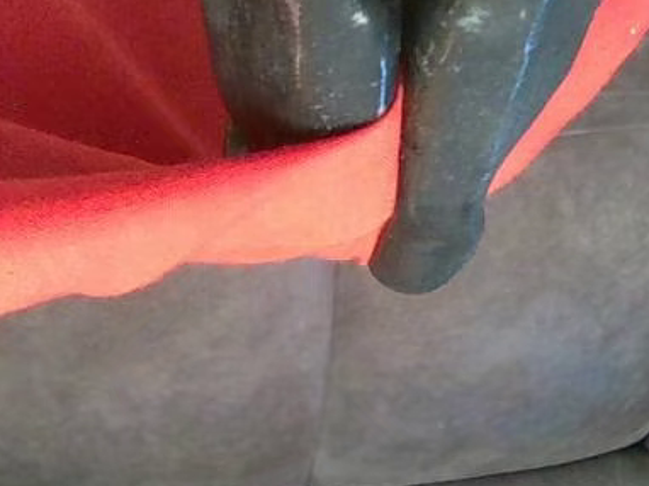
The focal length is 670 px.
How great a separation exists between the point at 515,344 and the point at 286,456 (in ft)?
0.980

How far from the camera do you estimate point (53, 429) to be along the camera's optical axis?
1.963ft

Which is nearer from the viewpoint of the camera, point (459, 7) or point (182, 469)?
point (459, 7)

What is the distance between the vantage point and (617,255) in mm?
597

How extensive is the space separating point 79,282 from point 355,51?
0.036m

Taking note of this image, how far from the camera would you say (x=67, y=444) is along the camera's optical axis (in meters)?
0.621

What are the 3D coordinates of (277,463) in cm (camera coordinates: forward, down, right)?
(77.0, 25.8, -5.5)

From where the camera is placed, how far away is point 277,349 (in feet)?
1.995

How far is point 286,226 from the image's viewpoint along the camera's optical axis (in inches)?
2.89

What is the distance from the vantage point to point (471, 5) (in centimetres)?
5.6

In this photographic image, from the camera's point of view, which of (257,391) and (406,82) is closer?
(406,82)

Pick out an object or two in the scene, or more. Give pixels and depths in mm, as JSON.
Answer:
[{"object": "sofa seat", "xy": [179, 418], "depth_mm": 633}]

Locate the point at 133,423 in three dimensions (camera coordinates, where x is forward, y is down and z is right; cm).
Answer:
(62.1, 17.2, -18.2)

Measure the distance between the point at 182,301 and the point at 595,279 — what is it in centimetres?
36.5

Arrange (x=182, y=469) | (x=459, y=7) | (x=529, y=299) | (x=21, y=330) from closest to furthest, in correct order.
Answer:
(x=459, y=7) < (x=21, y=330) < (x=529, y=299) < (x=182, y=469)

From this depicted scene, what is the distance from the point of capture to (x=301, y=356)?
62.7 centimetres

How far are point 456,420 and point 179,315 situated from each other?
357mm

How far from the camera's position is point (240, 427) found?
676 mm
